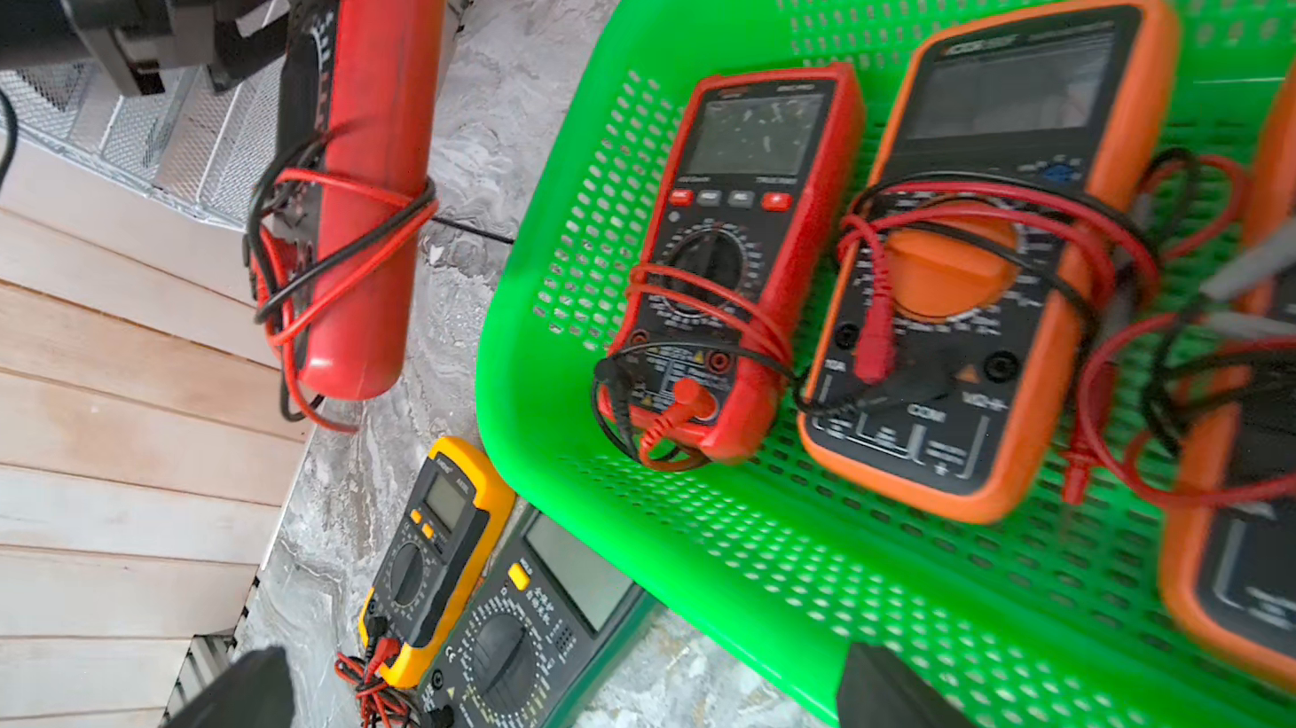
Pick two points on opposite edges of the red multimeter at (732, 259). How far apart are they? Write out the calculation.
Actual size ≈ 7.7 cm
Edge pixels: (647, 234), (809, 283)
Size in the image = √((809 - 647)² + (283 - 234)²) = 169 px
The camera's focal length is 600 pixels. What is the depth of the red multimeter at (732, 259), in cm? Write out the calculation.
Depth = focal length × actual size / size in the image = 600 × 7.7 / 169 = 27.3 cm
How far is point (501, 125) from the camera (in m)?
0.539
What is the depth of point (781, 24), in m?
0.293
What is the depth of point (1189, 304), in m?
0.167
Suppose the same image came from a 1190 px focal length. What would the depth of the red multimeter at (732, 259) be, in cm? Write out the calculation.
Depth = focal length × actual size / size in the image = 1190 × 7.7 / 169 = 54.2 cm
